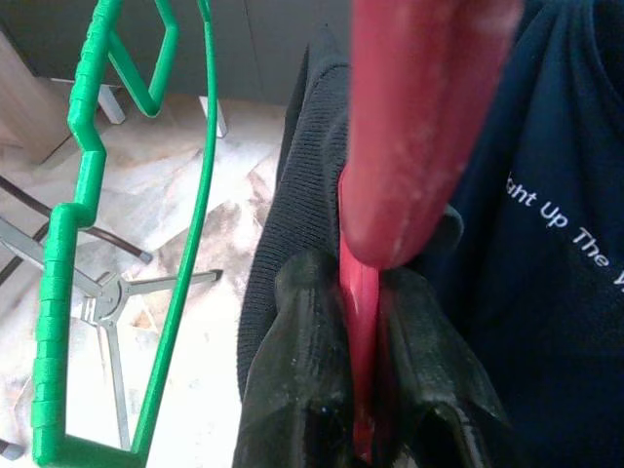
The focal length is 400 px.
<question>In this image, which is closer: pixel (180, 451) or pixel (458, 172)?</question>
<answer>Pixel (458, 172).</answer>
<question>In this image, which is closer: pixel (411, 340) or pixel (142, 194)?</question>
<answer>Pixel (411, 340).</answer>
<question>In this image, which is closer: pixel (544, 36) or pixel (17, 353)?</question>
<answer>Pixel (544, 36).</answer>
